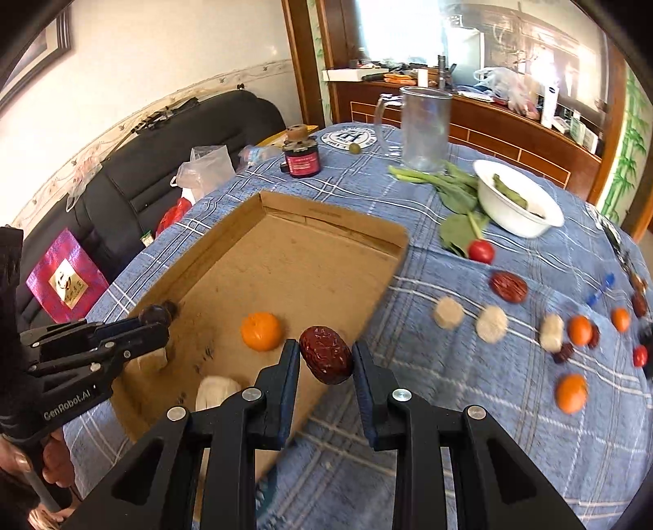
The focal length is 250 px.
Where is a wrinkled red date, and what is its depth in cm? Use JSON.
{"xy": [325, 352], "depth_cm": 11.3}
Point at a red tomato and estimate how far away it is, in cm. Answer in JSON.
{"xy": [481, 251], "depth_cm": 22.6}
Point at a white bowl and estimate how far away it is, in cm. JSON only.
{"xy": [522, 223], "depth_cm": 23.3}
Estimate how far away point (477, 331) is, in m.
0.19
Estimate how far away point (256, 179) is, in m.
0.40
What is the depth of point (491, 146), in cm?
61.9
